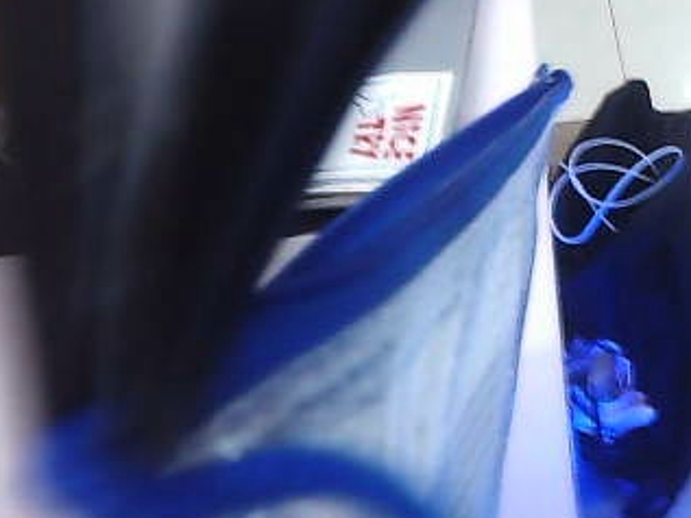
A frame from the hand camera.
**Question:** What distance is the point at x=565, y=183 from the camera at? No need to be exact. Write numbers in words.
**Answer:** one hundred three centimetres

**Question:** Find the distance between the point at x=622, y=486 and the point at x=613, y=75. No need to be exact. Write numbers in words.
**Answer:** ninety-nine centimetres

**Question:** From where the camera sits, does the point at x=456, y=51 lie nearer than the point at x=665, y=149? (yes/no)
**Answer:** yes

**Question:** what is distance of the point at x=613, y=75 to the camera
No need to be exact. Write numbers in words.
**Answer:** one hundred ninety-one centimetres

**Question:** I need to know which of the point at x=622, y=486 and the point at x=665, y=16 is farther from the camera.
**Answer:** the point at x=665, y=16

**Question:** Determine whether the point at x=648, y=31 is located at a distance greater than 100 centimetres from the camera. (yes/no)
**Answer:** yes

